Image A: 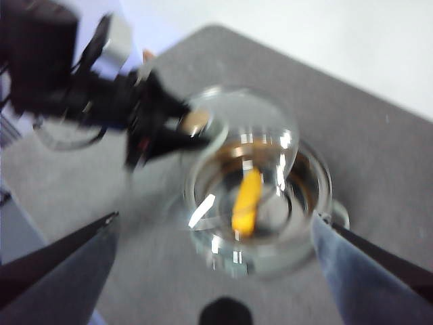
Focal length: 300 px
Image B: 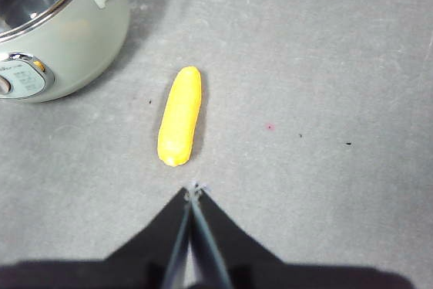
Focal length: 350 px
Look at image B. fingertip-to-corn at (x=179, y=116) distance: 27.6 centimetres.
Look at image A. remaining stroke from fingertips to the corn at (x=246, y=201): 35.6 centimetres.
